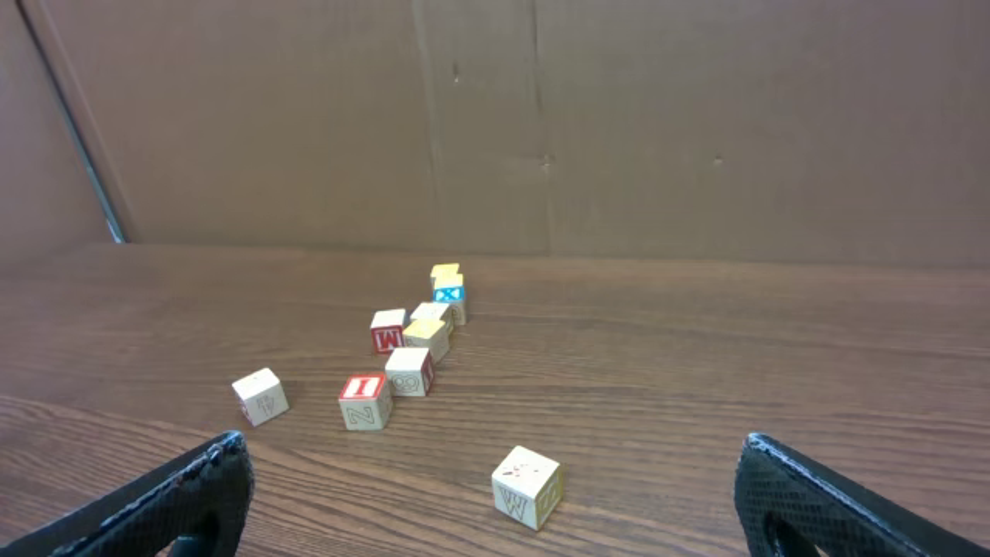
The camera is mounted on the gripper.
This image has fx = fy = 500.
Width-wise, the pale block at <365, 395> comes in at 4.0 cm.
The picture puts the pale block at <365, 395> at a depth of 37.5 cm.
